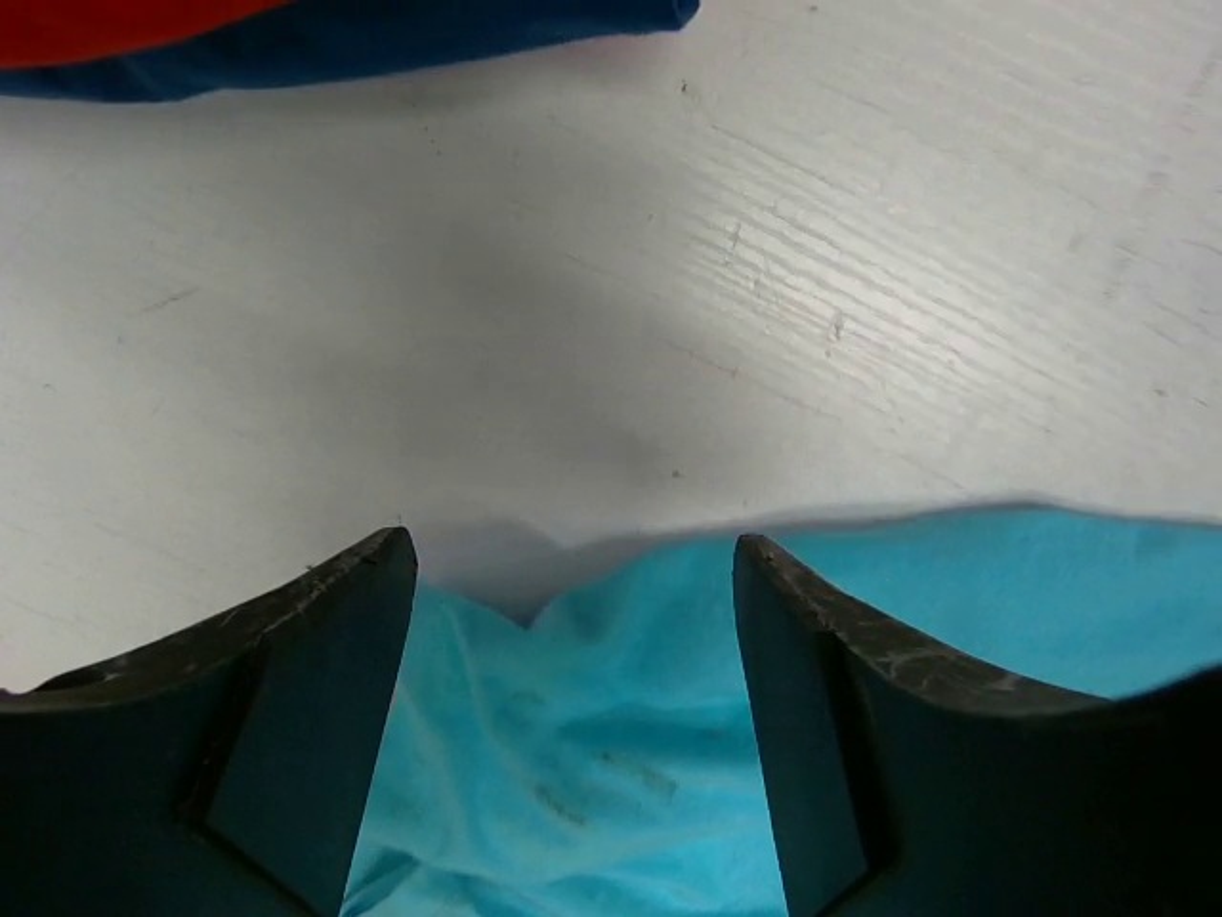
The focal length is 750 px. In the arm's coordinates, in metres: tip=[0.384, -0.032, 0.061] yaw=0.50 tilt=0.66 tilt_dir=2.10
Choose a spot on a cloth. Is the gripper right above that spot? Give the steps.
Cloth: pixel (569, 763)
Where the gripper would land: (581, 492)
Error right in the image: about -0.003 m
Error up in the image: about -0.069 m
Image right, in the arm's axes = (cos(yaw), sin(yaw)) = (cos(0.50), sin(0.50)) = (0.878, 0.479)
Image up, in the arm's axes = (-sin(yaw), cos(yaw)) = (-0.479, 0.878)
Move = error right * image right + error up * image up = -0.003 * (0.878, 0.479) + (-0.069) * (-0.479, 0.878) = (0.030, -0.062) m
New position = tip + move = (0.384, -0.032) + (0.030, -0.062) = (0.414, -0.094) m
Distance to move = sqrt(0.030^2 + (-0.062)^2) = 0.069 m
Lined up (within 0.02 m)? 0.069 >= 0.02, so no
